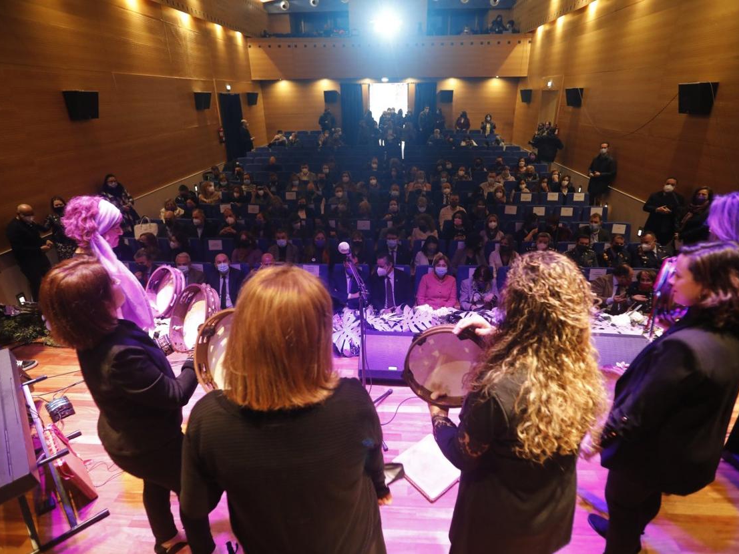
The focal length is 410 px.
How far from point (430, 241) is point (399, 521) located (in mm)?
3600

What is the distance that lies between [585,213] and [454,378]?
6.65 metres

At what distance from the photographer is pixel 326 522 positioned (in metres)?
1.15

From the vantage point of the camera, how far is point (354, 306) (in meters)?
4.90

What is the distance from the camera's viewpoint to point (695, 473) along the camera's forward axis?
5.30 feet

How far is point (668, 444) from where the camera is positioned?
157 cm

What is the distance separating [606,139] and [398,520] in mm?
10039

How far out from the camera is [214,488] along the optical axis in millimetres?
1212

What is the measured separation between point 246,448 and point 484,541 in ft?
3.34

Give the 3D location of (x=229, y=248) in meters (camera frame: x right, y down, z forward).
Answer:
(-1.99, -0.40, 5.88)

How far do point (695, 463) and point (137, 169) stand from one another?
10.6m

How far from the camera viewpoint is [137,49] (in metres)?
9.34

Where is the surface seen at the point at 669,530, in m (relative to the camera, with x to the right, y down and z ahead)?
(1.73, 1.46, 2.33)

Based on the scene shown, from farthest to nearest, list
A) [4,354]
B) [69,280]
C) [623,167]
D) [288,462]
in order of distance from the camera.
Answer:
[623,167], [4,354], [69,280], [288,462]

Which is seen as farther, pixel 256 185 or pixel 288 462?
pixel 256 185

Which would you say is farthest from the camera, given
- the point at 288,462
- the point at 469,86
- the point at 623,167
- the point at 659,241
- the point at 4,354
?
the point at 469,86

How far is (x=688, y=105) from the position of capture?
21.9 ft

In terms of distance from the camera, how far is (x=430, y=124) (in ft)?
49.4

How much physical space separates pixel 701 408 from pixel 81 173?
30.4ft

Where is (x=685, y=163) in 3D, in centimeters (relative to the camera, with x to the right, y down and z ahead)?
(548, -196, 700)

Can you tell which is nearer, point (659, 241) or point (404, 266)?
point (404, 266)

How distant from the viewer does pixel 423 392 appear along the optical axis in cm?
191

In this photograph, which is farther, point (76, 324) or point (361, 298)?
point (361, 298)
